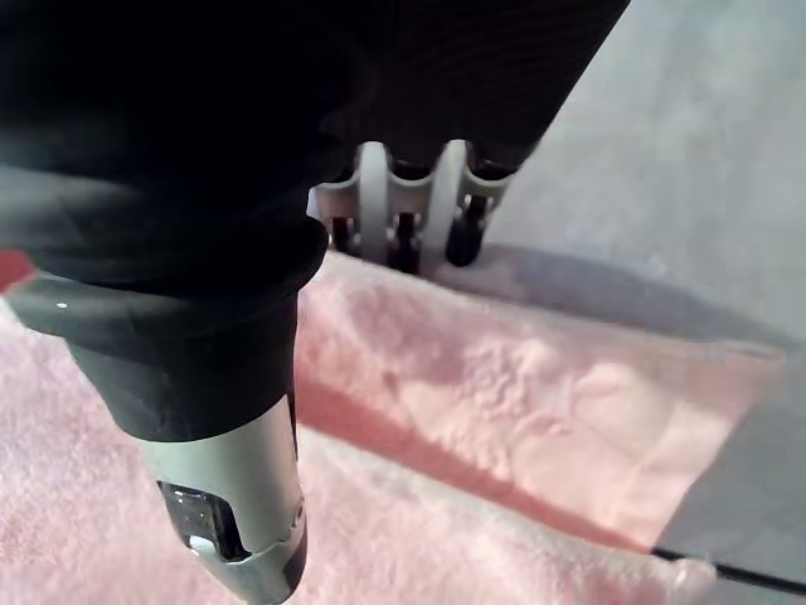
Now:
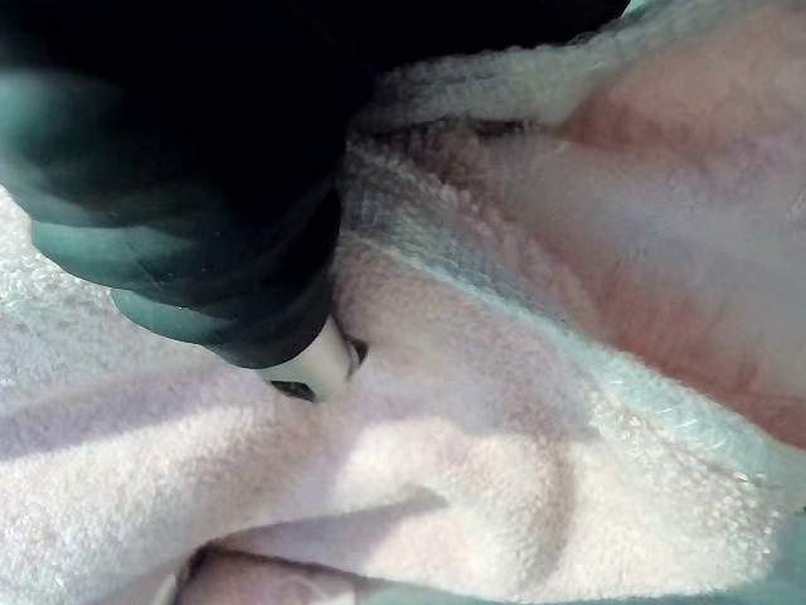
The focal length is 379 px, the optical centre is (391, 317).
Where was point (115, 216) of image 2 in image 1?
on the gripper
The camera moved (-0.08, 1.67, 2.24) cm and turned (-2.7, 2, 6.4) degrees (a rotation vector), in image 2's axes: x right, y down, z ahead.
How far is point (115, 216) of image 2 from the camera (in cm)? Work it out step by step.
Match in image 1: it moves with the camera, so can't triangulate
Depth by eye ≈ 5.0 cm
